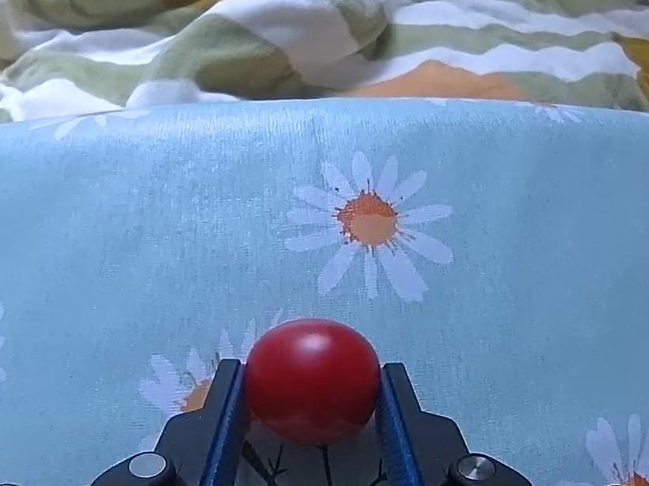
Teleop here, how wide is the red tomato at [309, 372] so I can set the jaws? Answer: 0.032 metres
